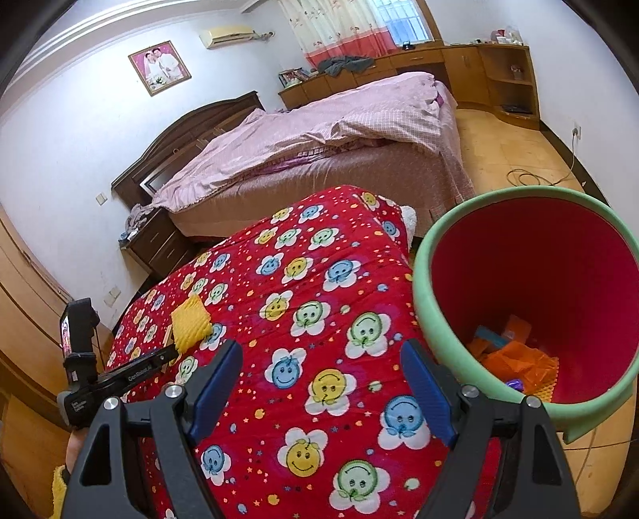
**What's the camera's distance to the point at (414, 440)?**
around 0.116 m

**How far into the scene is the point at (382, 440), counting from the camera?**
around 0.125 m

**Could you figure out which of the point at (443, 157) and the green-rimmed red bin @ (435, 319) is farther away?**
the point at (443, 157)

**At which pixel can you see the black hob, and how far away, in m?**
The camera can't see the black hob from here.

